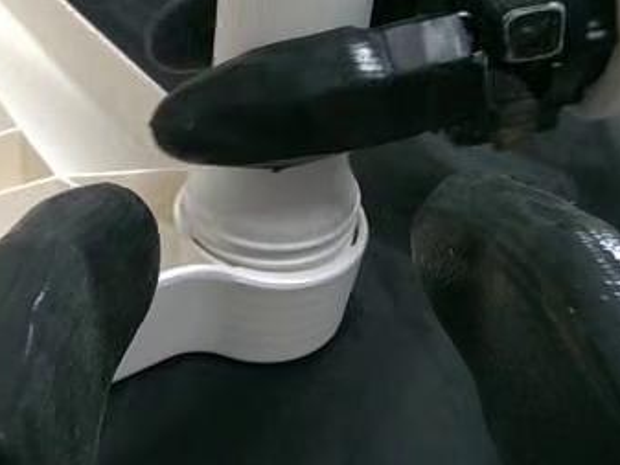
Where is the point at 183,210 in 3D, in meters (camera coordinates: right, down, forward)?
(-0.033, -0.006, 0.193)

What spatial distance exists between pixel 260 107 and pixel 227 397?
0.080 metres

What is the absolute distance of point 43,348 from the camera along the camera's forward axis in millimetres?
62

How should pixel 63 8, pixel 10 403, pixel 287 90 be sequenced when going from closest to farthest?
pixel 10 403 → pixel 287 90 → pixel 63 8

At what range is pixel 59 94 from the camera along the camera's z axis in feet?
0.889

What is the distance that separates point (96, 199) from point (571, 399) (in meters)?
0.056

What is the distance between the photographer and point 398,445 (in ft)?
0.611

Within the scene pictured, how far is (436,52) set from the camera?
0.484ft

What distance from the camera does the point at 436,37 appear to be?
14.9 centimetres

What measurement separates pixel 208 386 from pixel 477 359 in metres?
0.117

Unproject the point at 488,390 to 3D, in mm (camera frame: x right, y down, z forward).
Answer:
(18, 16, 82)

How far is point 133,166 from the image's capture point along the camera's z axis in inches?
9.41

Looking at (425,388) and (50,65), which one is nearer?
(425,388)

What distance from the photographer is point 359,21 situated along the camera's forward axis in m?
0.161

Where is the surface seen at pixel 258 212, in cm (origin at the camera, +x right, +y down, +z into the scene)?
(-1.2, -0.5, 17.8)

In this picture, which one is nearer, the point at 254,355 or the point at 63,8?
the point at 254,355

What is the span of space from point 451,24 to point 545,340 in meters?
0.094

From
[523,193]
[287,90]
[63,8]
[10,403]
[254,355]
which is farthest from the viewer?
[63,8]

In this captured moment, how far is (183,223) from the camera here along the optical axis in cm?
19.2

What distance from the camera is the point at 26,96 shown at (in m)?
0.268

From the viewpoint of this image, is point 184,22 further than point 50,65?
No
